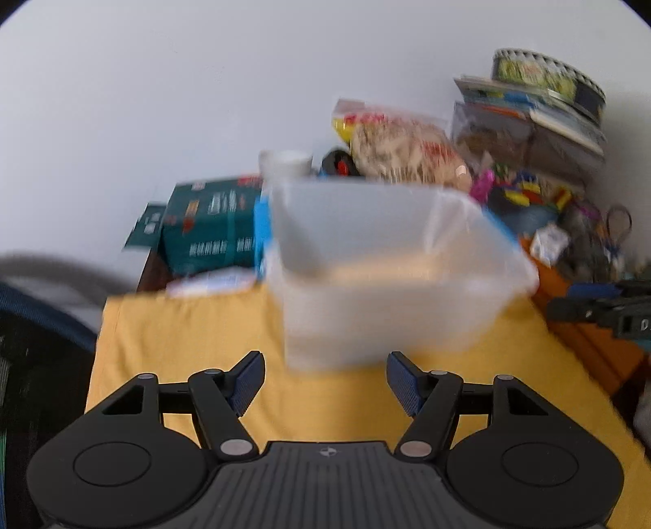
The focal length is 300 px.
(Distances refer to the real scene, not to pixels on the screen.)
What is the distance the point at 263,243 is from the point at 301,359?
0.400 feet

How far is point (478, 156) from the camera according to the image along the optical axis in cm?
54.8

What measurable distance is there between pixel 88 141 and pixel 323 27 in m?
0.52

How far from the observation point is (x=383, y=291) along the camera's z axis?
220 mm

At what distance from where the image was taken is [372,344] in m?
0.29

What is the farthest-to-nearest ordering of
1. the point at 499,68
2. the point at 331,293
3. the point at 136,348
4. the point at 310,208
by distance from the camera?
the point at 499,68
the point at 310,208
the point at 136,348
the point at 331,293

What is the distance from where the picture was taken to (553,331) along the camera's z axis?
0.39 meters

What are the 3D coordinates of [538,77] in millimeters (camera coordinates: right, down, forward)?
(372, -365, 325)

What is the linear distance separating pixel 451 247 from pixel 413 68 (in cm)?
43.5

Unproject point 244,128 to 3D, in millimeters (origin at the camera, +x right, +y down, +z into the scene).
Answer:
(-154, -315, 522)

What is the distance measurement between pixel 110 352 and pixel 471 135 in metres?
0.74

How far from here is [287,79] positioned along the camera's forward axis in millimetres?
480

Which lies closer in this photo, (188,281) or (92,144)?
(188,281)

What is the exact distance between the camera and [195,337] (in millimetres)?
313

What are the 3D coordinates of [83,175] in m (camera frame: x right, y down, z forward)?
(-0.503, -0.239, 0.457)

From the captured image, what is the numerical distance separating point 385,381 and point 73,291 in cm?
77.8

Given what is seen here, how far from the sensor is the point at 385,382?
12.18 inches

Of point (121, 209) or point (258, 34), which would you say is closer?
point (258, 34)

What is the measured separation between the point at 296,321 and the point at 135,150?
51.5cm

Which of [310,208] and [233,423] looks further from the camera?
[310,208]

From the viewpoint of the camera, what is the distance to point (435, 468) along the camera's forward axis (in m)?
0.05

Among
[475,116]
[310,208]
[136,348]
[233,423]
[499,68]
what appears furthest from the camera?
[475,116]

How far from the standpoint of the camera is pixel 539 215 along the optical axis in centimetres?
48.2
